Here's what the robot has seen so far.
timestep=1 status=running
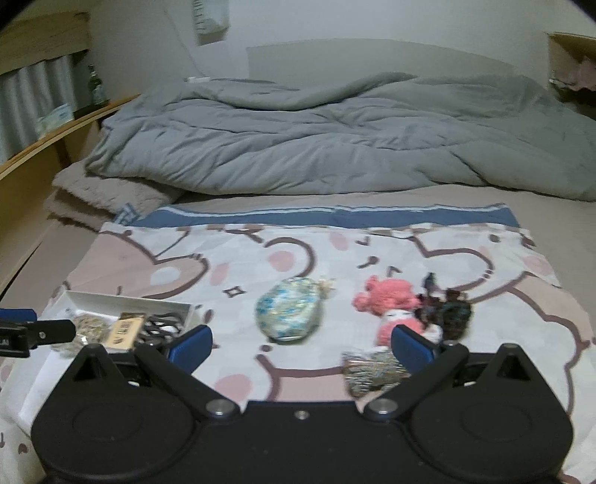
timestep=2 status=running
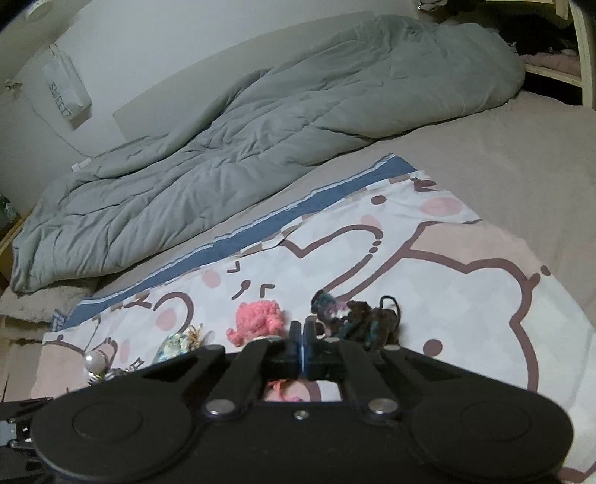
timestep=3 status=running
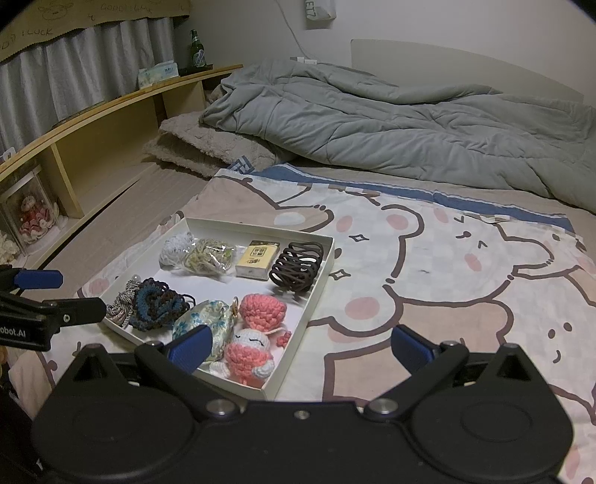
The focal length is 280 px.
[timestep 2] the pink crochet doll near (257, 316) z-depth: 30 cm
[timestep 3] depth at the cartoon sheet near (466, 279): 40 cm
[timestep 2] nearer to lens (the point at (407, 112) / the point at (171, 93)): the point at (407, 112)
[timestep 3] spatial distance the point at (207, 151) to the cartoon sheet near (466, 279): 74 cm
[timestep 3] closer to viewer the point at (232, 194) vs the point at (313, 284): the point at (313, 284)
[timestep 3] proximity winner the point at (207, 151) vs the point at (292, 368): the point at (292, 368)
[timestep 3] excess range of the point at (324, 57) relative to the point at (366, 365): 72 cm
